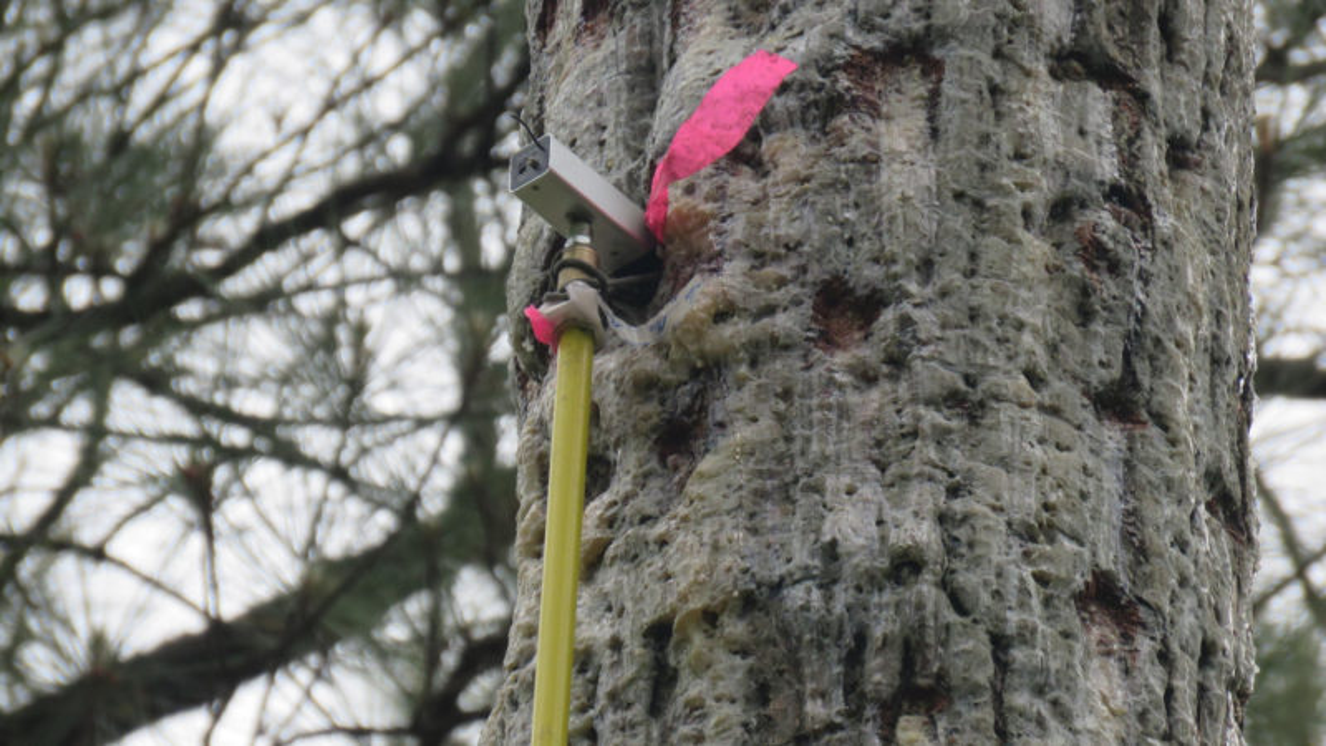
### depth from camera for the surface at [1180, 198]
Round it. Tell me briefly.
Depth: 1.3 m.

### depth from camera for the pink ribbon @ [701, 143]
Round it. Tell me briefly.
Depth: 1.3 m.

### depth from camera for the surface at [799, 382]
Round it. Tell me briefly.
Depth: 1.2 m.

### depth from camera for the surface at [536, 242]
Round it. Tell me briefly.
Depth: 1.4 m.

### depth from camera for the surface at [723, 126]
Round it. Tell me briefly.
Depth: 1.3 m.

